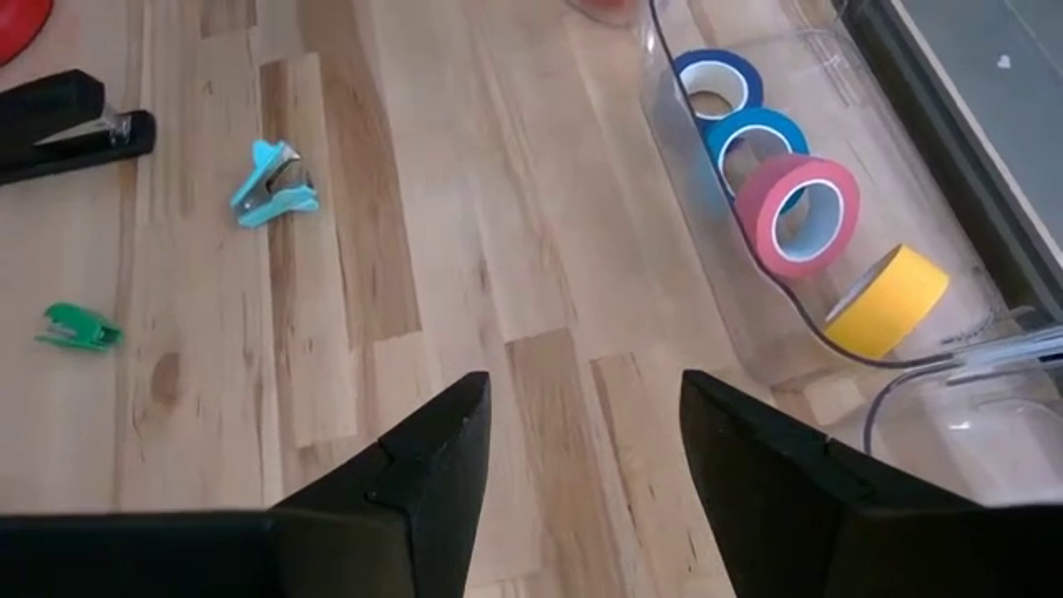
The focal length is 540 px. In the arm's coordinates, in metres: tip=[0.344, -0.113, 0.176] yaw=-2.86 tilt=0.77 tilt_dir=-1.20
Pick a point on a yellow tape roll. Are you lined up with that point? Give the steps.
Yellow tape roll: pixel (899, 289)
Spot straight below the gripper: (591, 478)
Gap right in the picture ≈ 0.139 m
Gap up in the picture ≈ 0.072 m
Picture right, in the arm's axes = (cos(yaw), sin(yaw)) = (cos(-2.86), sin(-2.86)) = (-0.961, -0.278)
Picture up, in the arm's axes = (-sin(yaw), cos(yaw)) = (0.278, -0.961)
Move = gap right × picture right + gap up × picture up = 0.139 × (-0.961, -0.278) + 0.072 × (0.278, -0.961) = (-0.114, -0.108) m
New position = tip + move = (0.344, -0.113) + (-0.114, -0.108) = (0.230, -0.221) m
Length of the move = √((-0.114)² + (-0.108)²) = 0.157 m
Lined up (within 0.02 m)? 0.157 ≥ 0.02, so no
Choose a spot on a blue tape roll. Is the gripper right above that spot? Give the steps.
Blue tape roll: pixel (758, 118)
Spot straight below the gripper: (591, 478)
Gap right in the picture ≈ 0.096 m
Gap up in the picture ≈ 0.178 m
Picture right, in the arm's axes = (cos(yaw), sin(yaw)) = (cos(-2.86), sin(-2.86)) = (-0.961, -0.278)
Picture up, in the arm's axes = (-sin(yaw), cos(yaw)) = (0.278, -0.961)
Move = gap right × picture right + gap up × picture up = 0.096 × (-0.961, -0.278) + 0.178 × (0.278, -0.961) = (-0.043, -0.198) m
New position = tip + move = (0.344, -0.113) + (-0.043, -0.198) = (0.301, -0.311) m
Length of the move = √((-0.043)² + (-0.198)²) = 0.203 m
Lined up (within 0.02 m)? 0.203 ≥ 0.02, so no
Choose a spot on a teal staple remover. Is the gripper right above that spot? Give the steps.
Teal staple remover: pixel (278, 191)
Spot straight below the gripper: (591, 478)
Gap right in the picture ≈ -0.190 m
Gap up in the picture ≈ 0.171 m
Picture right, in the arm's axes = (cos(yaw), sin(yaw)) = (cos(-2.86), sin(-2.86)) = (-0.961, -0.278)
Picture up, in the arm's axes = (-sin(yaw), cos(yaw)) = (0.278, -0.961)
Move = gap right × picture right + gap up × picture up = -0.190 × (-0.961, -0.278) + 0.171 × (0.278, -0.961) = (0.230, -0.112) m
New position = tip + move = (0.344, -0.113) + (0.230, -0.112) = (0.574, -0.225) m
Length of the move = √(0.230² + (-0.112)²) = 0.256 m
Lined up (within 0.02 m)? 0.256 ≥ 0.02, so no
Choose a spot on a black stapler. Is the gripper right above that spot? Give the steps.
Black stapler: pixel (63, 133)
Spot straight below the gripper: (591, 478)
Gap right in the picture ≈ -0.334 m
Gap up in the picture ≈ 0.210 m
Picture right, in the arm's axes = (cos(yaw), sin(yaw)) = (cos(-2.86), sin(-2.86)) = (-0.961, -0.278)
Picture up, in the arm's axes = (-sin(yaw), cos(yaw)) = (0.278, -0.961)
Move = gap right × picture right + gap up × picture up = -0.334 × (-0.961, -0.278) + 0.210 × (0.278, -0.961) = (0.379, -0.109) m
New position = tip + move = (0.344, -0.113) + (0.379, -0.109) = (0.723, -0.222) m
Length of the move = √(0.379² + (-0.109)²) = 0.394 m
Lined up (within 0.02 m)? 0.394 ≥ 0.02, so no
